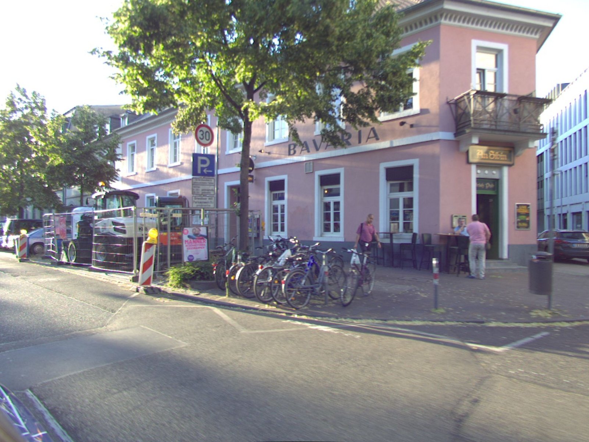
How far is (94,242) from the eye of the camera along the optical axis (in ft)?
47.4

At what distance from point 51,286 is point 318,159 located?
32.4 feet

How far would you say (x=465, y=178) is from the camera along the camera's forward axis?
466 inches

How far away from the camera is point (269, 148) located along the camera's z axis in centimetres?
1693

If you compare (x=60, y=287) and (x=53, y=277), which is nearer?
(x=60, y=287)

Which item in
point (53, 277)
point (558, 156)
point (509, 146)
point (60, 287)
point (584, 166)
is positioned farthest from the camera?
point (584, 166)

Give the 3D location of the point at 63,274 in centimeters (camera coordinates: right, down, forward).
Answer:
(-755, 171, 1217)

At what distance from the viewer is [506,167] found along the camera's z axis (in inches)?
482

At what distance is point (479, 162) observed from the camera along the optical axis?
11.9 m

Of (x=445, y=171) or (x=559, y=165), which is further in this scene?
(x=445, y=171)

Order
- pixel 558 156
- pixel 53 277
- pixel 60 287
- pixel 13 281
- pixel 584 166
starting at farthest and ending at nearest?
pixel 584 166
pixel 53 277
pixel 13 281
pixel 60 287
pixel 558 156

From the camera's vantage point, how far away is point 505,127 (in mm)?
11443

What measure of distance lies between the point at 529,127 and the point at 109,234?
14388 mm

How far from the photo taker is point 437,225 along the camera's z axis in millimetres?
11667

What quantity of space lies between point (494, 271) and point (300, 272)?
7724 mm

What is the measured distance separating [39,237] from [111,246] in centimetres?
1076

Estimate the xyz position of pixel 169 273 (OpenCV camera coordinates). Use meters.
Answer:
(-3.65, 1.50, 10.80)

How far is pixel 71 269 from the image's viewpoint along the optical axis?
13507 millimetres

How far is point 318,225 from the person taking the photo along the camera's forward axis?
15004 mm

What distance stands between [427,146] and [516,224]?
13.1 feet

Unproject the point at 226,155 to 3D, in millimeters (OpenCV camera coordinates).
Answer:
(-3494, -3311, 19052)

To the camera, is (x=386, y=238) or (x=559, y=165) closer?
(x=559, y=165)

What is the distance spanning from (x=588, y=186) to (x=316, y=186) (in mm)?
33875
